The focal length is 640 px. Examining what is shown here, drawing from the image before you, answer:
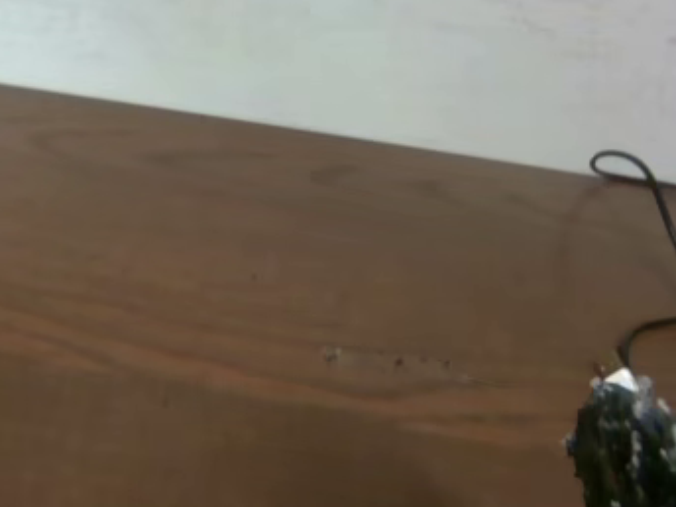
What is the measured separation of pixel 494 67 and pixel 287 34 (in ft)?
0.602

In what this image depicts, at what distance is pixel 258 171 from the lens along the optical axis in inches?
20.54

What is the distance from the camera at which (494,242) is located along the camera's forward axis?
0.493 meters

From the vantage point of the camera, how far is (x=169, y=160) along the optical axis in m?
0.512

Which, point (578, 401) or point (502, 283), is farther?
point (502, 283)

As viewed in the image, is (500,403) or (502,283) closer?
(500,403)

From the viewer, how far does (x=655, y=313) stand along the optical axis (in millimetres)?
454

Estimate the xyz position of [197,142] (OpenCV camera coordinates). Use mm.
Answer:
(-124, -98, 548)

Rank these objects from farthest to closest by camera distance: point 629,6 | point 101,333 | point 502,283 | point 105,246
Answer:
point 629,6
point 502,283
point 105,246
point 101,333

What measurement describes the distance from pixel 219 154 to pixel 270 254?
15.0cm

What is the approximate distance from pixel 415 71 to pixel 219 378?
362mm

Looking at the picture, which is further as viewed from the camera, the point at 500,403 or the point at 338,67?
the point at 338,67

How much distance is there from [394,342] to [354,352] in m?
0.026

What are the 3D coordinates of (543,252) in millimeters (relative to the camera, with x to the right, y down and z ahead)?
(147, -1, 494)

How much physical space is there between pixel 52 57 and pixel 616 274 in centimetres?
51.4

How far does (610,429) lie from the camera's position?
0.307ft

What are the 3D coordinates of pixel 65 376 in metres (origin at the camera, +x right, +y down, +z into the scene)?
(-0.137, 0.062, 0.307)

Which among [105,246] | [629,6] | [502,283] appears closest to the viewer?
[105,246]

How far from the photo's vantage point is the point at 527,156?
2.047 feet

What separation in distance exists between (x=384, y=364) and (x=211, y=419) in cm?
10.4

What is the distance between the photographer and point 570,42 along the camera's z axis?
0.568m

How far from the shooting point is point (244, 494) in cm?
27.7

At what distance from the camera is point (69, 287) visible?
1.185ft
